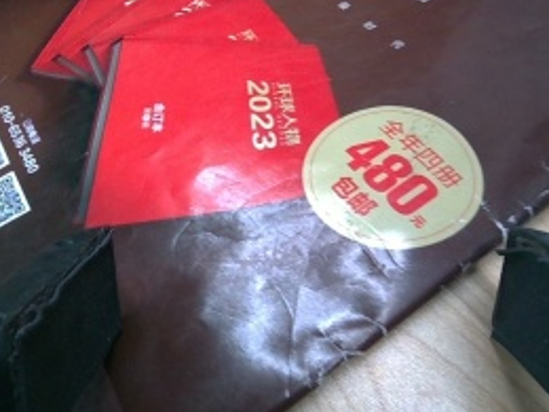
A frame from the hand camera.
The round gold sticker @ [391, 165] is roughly 4.3 cm across.
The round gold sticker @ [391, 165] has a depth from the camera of 11.5 cm.
